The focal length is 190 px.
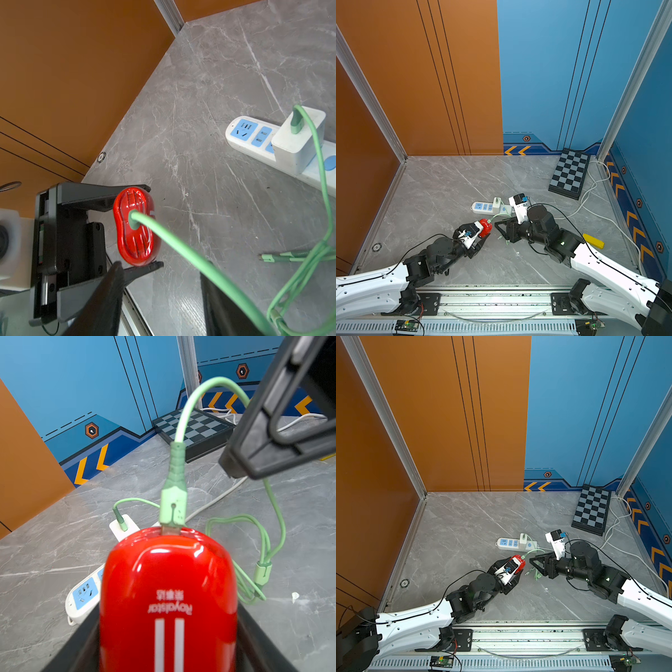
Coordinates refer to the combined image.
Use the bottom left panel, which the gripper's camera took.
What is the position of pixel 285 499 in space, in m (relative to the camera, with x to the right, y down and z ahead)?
(0.209, -0.008, 0.335)

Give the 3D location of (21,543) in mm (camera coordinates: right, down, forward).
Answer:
(-354, 89, 457)

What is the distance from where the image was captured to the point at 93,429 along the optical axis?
1.943 ft

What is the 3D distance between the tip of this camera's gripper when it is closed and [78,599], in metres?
0.235

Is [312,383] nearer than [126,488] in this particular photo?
Yes

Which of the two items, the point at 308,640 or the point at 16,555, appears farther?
the point at 16,555

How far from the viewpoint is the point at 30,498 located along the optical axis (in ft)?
1.761

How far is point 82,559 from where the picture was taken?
0.368 metres

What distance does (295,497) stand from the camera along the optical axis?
331 millimetres

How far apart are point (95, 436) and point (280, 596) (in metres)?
0.611

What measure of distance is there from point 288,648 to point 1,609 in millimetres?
441

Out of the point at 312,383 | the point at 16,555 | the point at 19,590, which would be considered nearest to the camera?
the point at 312,383

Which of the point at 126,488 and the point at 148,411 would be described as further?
the point at 148,411

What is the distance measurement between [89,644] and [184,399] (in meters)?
0.872

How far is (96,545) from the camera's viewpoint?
0.383m

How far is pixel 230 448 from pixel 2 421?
1.927 ft

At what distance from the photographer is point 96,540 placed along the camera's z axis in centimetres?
39.4

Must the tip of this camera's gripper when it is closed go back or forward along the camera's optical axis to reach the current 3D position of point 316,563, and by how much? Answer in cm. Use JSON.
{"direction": "forward", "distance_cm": 15.2}

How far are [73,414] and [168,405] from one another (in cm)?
37.1

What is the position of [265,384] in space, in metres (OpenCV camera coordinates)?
(0.031, -0.036, 0.060)

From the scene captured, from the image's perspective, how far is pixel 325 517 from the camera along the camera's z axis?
0.950 feet

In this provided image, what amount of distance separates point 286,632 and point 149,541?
9.02 inches

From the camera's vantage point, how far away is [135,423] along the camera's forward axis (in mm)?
682

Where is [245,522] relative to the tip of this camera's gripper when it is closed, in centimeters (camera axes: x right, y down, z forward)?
(13.3, -1.9, 22.8)

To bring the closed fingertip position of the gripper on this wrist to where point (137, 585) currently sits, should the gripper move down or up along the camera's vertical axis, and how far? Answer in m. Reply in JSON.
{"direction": "up", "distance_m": 0.023}

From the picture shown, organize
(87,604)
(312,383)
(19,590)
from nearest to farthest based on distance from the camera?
(312,383) < (87,604) < (19,590)

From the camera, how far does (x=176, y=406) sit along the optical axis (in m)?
0.781
